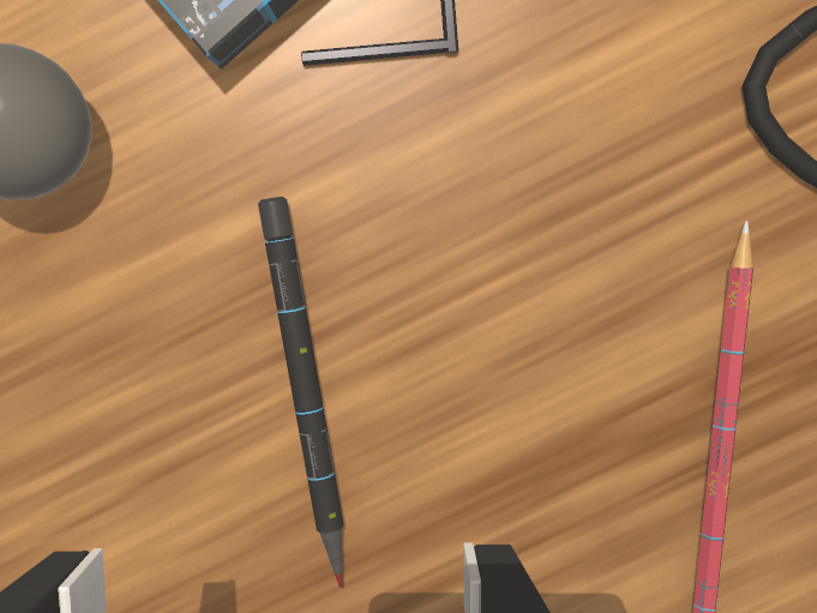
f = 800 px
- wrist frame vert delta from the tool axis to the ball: up by 9 centimetres
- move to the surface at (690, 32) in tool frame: right by 10 centimetres / up by 11 centimetres / forward by 10 centimetres
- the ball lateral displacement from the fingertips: left by 7 centimetres
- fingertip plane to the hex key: 10 centimetres
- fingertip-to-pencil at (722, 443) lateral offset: right by 12 centimetres
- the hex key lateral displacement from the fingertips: right by 2 centimetres
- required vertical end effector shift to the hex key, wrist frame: up by 11 centimetres
